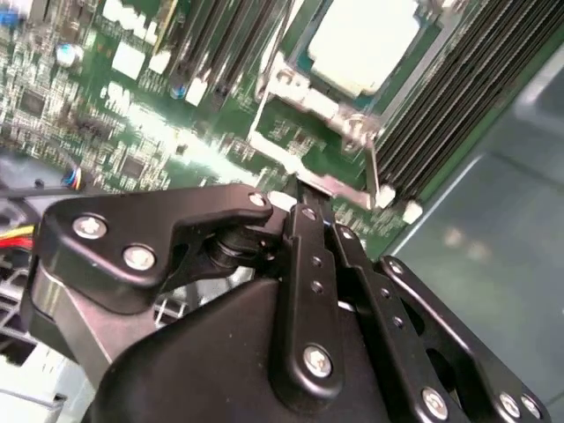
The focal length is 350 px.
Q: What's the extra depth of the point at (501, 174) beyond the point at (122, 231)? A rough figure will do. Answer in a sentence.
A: The camera's distance to the point at (501, 174) is greater than its distance to the point at (122, 231) by 10 cm.
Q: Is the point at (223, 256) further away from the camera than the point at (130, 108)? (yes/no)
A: No.
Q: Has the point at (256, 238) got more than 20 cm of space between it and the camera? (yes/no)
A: No.
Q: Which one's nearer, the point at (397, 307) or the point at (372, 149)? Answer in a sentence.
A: Comparing the point at (397, 307) and the point at (372, 149), the smaller distance from the camera belongs to the point at (397, 307).
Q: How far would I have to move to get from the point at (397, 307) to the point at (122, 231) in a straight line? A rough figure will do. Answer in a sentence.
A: A straight line from the point at (397, 307) to the point at (122, 231) would be 7 cm long.
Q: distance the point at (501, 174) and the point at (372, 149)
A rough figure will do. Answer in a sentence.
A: A string stretched from the point at (501, 174) to the point at (372, 149) would measure 7 cm.
